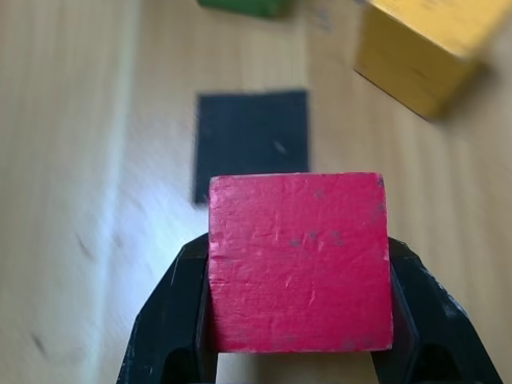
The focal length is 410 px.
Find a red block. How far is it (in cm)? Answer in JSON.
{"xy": [299, 280], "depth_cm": 9.5}
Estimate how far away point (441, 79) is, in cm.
14.6
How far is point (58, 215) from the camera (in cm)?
17.1
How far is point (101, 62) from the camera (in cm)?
19.3
